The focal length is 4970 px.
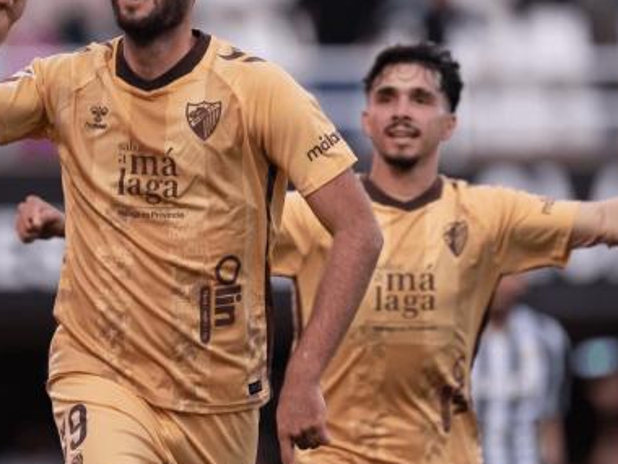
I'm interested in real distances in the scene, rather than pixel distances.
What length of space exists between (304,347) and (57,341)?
3.76 feet

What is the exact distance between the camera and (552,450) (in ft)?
84.1

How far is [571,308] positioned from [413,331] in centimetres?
1567

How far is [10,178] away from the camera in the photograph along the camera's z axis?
32.3 m

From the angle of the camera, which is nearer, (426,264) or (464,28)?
(426,264)

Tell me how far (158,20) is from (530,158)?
18.1 meters

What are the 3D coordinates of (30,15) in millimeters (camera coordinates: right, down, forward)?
(-1963, -1522, 34949)

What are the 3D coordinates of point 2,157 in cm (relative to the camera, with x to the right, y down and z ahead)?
(-205, -50, 3327)

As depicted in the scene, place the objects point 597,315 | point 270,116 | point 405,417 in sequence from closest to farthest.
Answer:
point 270,116 < point 405,417 < point 597,315

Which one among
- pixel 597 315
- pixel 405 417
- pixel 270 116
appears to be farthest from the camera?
pixel 597 315

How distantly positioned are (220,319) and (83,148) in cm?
69

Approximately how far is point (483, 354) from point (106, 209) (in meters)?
9.28

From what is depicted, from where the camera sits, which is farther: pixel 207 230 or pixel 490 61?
pixel 490 61

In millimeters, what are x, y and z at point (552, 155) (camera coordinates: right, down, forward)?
(1627, -512, 33255)

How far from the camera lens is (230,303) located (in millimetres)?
15556

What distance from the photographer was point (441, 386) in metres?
18.2

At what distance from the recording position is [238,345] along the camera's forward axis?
15.7 meters

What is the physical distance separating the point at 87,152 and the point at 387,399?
112 inches

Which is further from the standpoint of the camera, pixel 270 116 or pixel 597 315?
pixel 597 315

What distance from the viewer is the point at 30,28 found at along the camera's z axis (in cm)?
3454

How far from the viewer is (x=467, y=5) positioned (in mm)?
37713

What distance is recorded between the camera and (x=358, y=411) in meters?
18.1

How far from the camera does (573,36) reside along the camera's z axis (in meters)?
37.7
